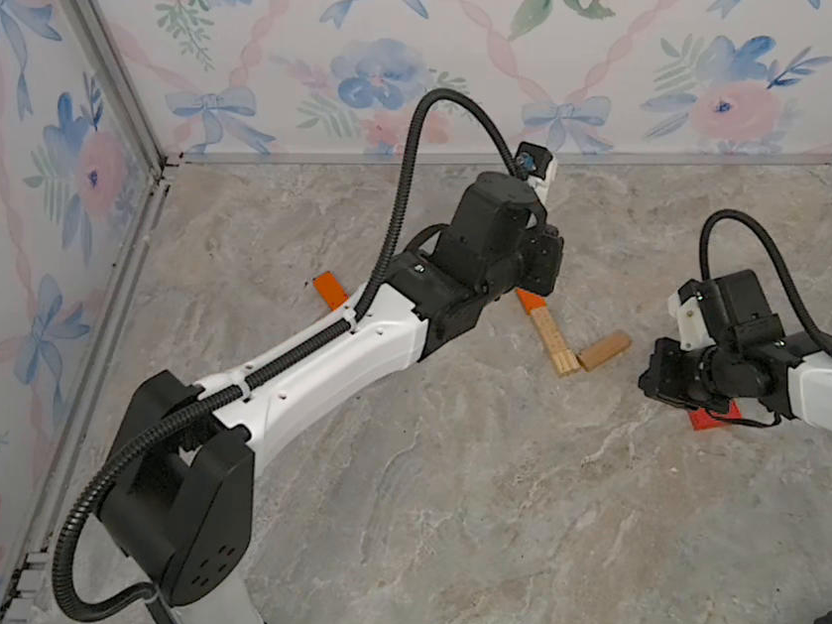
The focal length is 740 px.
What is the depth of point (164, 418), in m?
0.48
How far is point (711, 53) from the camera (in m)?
1.12
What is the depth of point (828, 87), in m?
1.16
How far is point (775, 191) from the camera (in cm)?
119.4
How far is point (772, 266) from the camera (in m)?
1.10
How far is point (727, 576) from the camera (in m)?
0.83
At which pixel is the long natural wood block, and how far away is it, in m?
(557, 346), 1.003 m
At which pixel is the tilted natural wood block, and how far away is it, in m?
(605, 349), 1.004 m
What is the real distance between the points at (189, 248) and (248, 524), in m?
0.72
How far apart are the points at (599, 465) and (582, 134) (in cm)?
56.4
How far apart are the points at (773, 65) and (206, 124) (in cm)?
90.9
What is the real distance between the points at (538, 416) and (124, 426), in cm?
57.9
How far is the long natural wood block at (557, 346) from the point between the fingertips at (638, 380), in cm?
12.5
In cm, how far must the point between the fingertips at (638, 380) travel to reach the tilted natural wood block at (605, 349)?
9.0
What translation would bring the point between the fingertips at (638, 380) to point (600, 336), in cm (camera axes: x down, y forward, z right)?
-4.1, 10.0, -2.9
